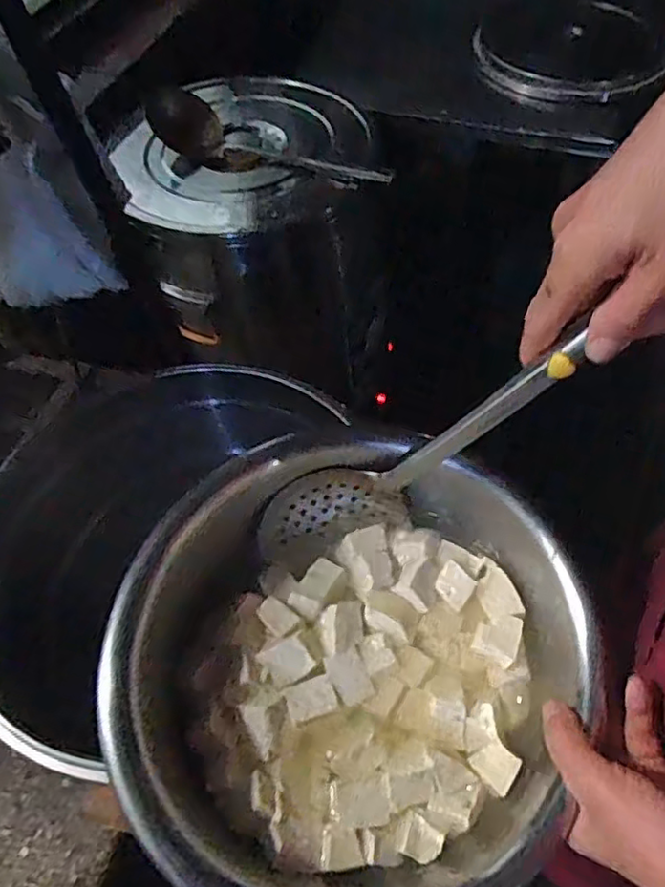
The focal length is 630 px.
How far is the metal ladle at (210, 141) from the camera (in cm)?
90.1
